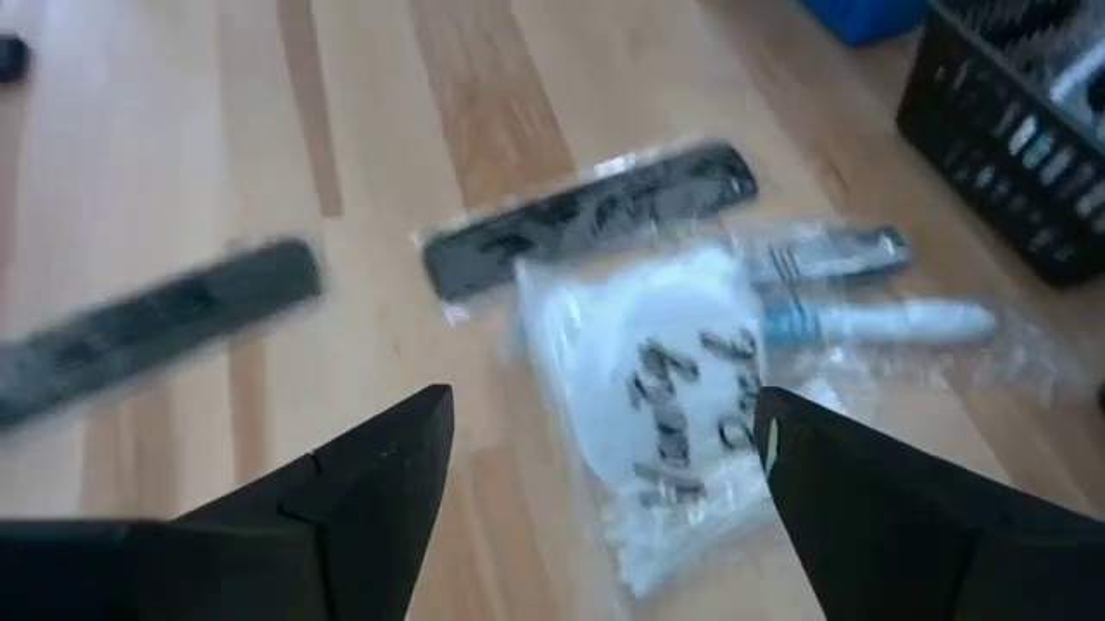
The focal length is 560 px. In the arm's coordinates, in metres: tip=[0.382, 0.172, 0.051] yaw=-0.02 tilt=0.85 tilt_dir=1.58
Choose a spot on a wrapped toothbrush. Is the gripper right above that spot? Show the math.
Wrapped toothbrush: at (872, 319)
Going straight down, the gripper lands at: (598, 450)
Gap right in the image ≈ 0.090 m
Gap up in the image ≈ 0.048 m
Image right, in the arm's axes = (cos(yaw), sin(yaw)) = (cos(-0.02), sin(-0.02)) = (1.000, -0.020)
Image up, in the arm's axes = (-sin(yaw), cos(yaw)) = (0.020, 1.000)
Move = gap right × image right + gap up × image up = 0.090 × (1.000, -0.020) + 0.048 × (0.020, 1.000) = (0.091, 0.046) m
Target = tip + move = (0.382, 0.172) + (0.091, 0.046) = (0.473, 0.218) m
Length of the move = √(0.091² + 0.046²) = 0.102 m
Lined up (within 0.02 m)? 0.102 ≥ 0.02, so no
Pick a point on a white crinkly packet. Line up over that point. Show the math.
White crinkly packet: at (675, 401)
Going straight down, the gripper lands at: (598, 450)
Gap right in the image ≈ 0.021 m
Gap up in the image ≈ 0.012 m
Image right, in the arm's axes = (cos(yaw), sin(yaw)) = (cos(-0.02), sin(-0.02)) = (1.000, -0.020)
Image up, in the arm's axes = (-sin(yaw), cos(yaw)) = (0.020, 1.000)
Move = gap right × image right + gap up × image up = 0.021 × (1.000, -0.020) + 0.012 × (0.020, 1.000) = (0.021, 0.012) m
Target = tip + move = (0.382, 0.172) + (0.021, 0.012) = (0.403, 0.184) m
Length of the move = √(0.021² + 0.012²) = 0.024 m
Lined up before moving (within 0.02 m)? 0.024 ≥ 0.02, so no
